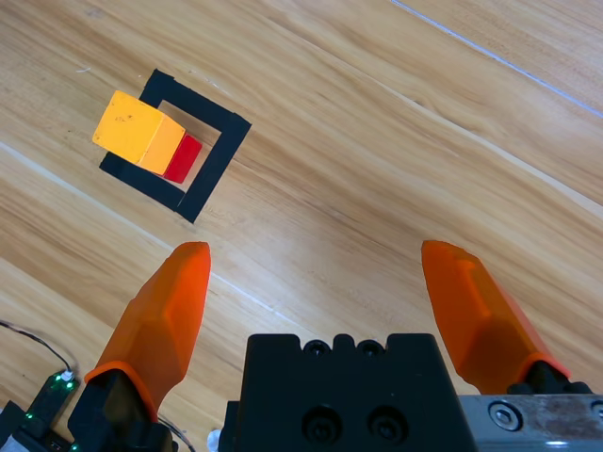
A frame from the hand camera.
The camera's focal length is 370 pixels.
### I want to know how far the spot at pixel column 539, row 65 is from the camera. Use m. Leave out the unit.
0.312

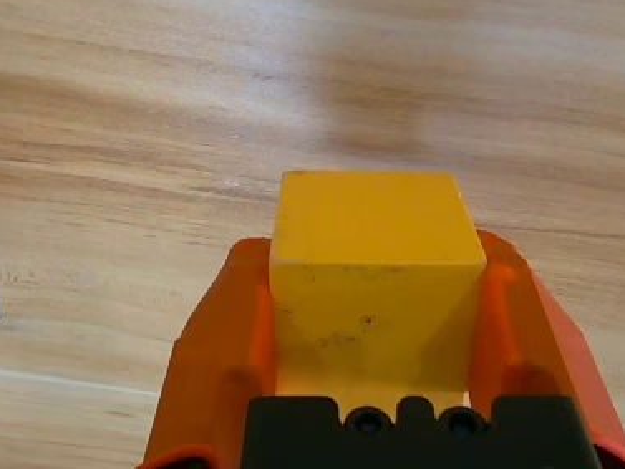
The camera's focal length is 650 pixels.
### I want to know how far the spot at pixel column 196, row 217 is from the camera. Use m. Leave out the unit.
0.224

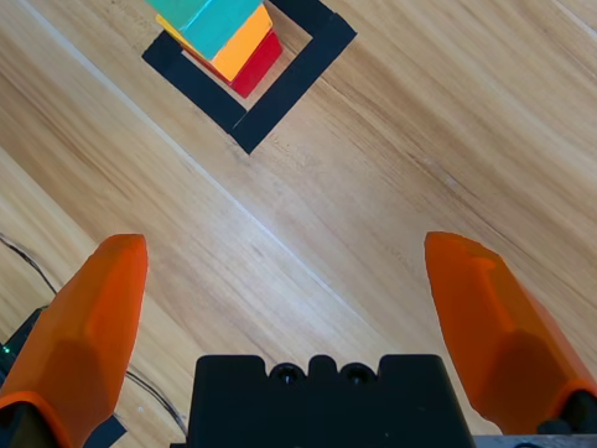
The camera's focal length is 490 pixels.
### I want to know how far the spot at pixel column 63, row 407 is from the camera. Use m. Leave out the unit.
0.091

